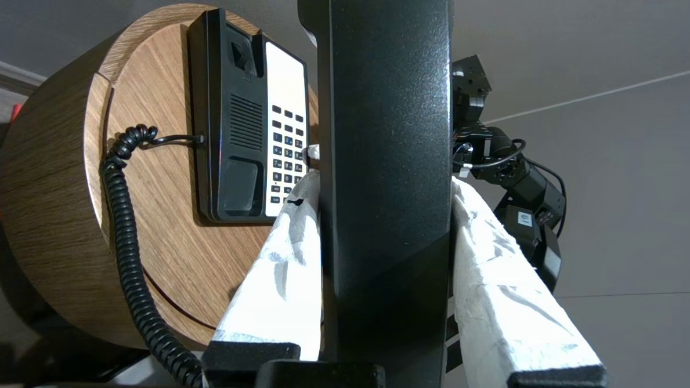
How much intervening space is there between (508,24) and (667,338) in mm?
784

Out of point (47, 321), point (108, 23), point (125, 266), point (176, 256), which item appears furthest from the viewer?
point (47, 321)

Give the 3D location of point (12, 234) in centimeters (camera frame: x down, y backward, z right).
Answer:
(3.7, -34.6, -30.6)

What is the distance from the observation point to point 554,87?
943mm

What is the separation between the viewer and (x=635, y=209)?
899 millimetres

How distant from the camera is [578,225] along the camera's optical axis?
0.947 metres

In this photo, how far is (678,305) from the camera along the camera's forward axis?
83.6 centimetres

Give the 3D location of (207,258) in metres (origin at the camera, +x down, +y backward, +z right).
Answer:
(0.068, -0.388, -0.142)

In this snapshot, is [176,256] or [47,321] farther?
[47,321]

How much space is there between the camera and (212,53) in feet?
1.241

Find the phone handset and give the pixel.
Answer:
(385, 164)

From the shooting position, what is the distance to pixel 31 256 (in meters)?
0.338

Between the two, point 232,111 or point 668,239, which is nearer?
point 232,111

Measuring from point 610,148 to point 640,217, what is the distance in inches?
7.12

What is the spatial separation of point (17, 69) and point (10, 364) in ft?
1.758

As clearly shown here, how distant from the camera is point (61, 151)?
30.3 cm

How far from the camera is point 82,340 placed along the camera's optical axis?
31.28 inches

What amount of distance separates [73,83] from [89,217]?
4.67 inches
